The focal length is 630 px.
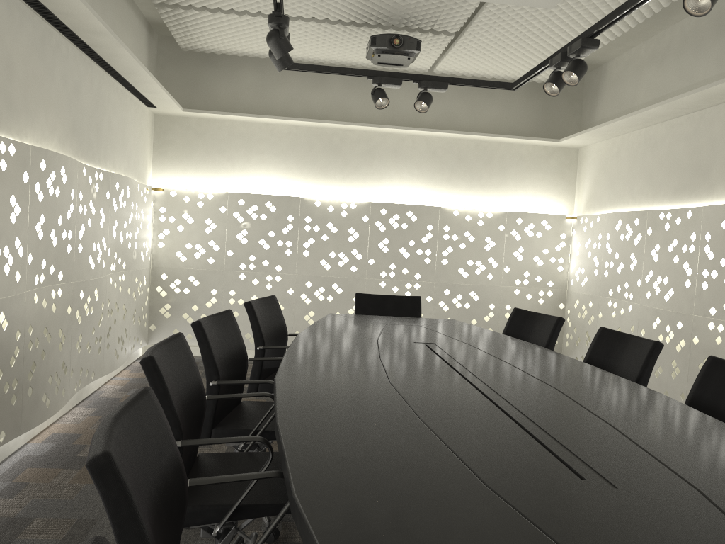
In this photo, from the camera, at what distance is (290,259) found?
17.3 feet

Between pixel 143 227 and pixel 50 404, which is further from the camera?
pixel 143 227

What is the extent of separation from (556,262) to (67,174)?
13.1 feet

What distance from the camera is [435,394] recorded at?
5.88ft

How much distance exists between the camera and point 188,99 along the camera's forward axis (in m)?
5.26

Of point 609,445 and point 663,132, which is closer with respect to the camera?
point 609,445

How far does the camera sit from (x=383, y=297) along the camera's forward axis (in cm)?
390

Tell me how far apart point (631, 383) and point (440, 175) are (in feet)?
11.9

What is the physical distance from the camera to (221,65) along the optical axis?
5273mm

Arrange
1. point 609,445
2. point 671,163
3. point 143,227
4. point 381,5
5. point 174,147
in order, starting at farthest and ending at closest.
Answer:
point 174,147, point 143,227, point 671,163, point 381,5, point 609,445

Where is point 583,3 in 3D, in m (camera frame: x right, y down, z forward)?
(1.25, -1.52, 3.55)

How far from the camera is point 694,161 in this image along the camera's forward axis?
13.0 ft

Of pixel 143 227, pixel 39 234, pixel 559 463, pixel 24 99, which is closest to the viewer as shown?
pixel 559 463

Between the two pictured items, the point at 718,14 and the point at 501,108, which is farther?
the point at 501,108

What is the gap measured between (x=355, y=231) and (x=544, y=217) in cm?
165

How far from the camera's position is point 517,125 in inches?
219

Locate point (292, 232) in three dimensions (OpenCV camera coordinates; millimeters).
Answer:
(-585, -330, 5269)

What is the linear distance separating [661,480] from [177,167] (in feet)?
15.7

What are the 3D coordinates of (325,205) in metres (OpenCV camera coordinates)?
(-0.31, -0.57, 5.30)

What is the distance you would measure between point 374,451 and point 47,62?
107 inches

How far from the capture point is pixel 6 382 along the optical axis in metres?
2.66

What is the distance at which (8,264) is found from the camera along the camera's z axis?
259 centimetres

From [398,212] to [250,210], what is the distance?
4.13ft
